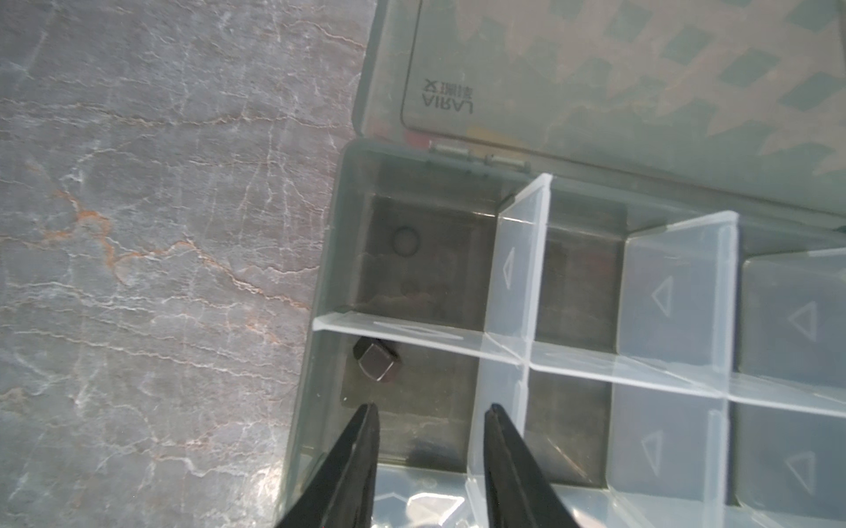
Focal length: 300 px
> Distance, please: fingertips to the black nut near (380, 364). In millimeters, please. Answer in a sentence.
Measured at the fingertips, my distance to the black nut near (380, 364) is 53mm.
